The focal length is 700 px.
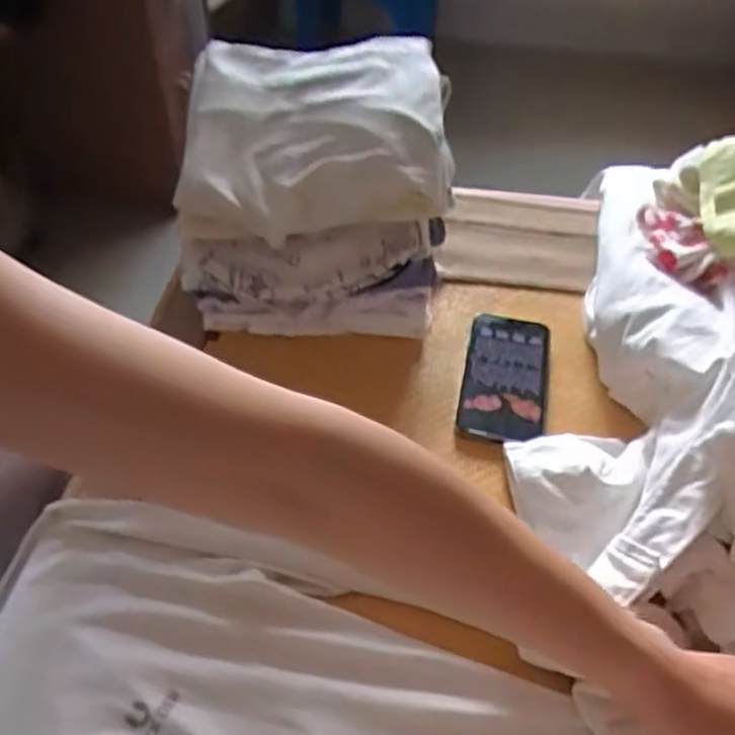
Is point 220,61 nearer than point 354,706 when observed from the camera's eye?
No

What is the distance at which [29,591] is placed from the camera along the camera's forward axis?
47.4 cm

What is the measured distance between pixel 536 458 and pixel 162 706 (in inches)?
12.18

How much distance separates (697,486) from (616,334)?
176 mm

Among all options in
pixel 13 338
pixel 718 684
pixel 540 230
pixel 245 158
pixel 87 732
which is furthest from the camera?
pixel 540 230

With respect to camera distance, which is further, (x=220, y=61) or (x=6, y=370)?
(x=220, y=61)

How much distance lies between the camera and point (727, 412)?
0.456 meters

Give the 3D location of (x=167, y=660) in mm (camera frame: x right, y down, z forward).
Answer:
(-126, 185, 441)

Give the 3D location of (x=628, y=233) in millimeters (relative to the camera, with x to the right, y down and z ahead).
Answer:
(262, -135, 700)

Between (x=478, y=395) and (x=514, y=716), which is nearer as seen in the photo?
(x=514, y=716)

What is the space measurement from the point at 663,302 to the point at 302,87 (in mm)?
371

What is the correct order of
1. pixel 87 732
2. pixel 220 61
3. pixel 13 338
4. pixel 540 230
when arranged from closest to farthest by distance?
pixel 13 338, pixel 87 732, pixel 220 61, pixel 540 230

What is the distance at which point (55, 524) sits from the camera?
50.8 centimetres

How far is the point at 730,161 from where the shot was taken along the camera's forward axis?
2.156ft

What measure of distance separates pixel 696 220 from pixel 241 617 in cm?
52.0

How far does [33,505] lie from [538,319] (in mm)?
485

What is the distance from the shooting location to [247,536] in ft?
1.605

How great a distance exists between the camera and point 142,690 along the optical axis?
0.427 m

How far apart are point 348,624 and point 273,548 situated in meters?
0.072

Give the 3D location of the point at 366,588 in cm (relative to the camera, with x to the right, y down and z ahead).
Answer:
(0.0, 15.2, 47.8)

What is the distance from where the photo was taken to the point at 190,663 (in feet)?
1.442

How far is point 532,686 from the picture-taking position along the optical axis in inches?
17.01

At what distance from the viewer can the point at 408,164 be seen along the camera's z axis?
0.550m
